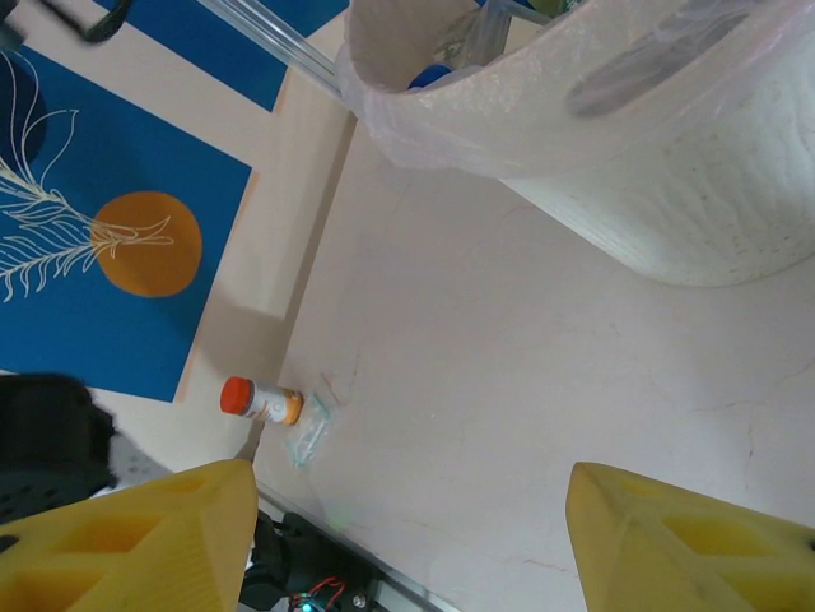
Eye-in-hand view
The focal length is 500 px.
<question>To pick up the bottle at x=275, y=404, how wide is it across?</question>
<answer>The bottle at x=275, y=404: about 4.6 cm.</answer>
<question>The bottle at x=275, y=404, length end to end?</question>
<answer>11.5 cm or so.</answer>
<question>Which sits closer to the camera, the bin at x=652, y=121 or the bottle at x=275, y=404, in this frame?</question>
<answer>The bin is closer.</answer>
